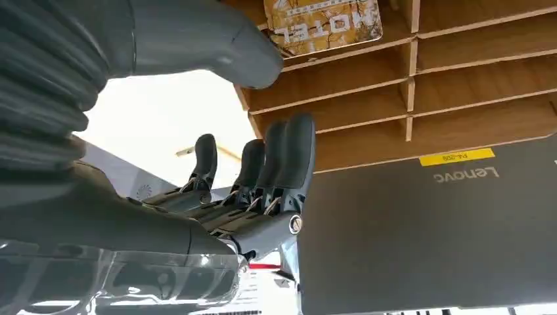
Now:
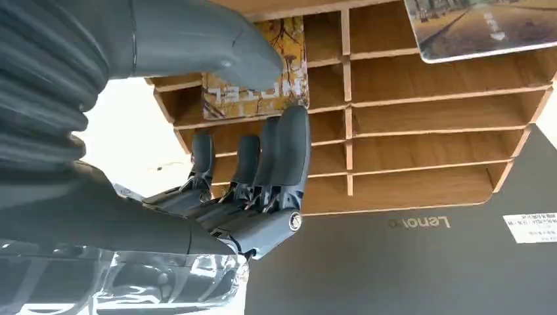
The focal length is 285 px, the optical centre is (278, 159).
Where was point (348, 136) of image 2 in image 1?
[411, 73]
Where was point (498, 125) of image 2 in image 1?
out of view
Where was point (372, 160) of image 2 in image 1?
[434, 98]
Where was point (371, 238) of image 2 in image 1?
[418, 193]
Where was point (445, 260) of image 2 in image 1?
[498, 208]
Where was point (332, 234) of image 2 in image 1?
[377, 193]
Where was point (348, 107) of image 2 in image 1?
[414, 39]
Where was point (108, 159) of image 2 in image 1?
[137, 144]
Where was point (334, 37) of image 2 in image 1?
out of view
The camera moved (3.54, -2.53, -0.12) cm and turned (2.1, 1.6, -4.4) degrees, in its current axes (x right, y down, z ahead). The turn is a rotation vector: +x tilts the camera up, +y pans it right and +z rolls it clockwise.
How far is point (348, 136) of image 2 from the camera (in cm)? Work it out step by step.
In image 1: (411, 73)
Lens distortion: small
Corrected for the turn = (411, 73) rotated by (-2.1, -1.6, 4.4) degrees = (406, 95)
Shift in x = 406 - 348 = 58 px
Pixels from centre = 406 - 278 = 128 px
Depth = (focal length * move right - pixels from centre * move ahead) / shift = (285 * 3.54 - 128 * (-0.12)) / 58 = (1008.9 - (-15.36)) / 58 = 1024.26 / 58 = 17.7 cm
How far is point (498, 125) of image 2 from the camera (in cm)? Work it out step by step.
In image 1: out of view, so can't triangulate
Depth by eye ~ 16.2 cm
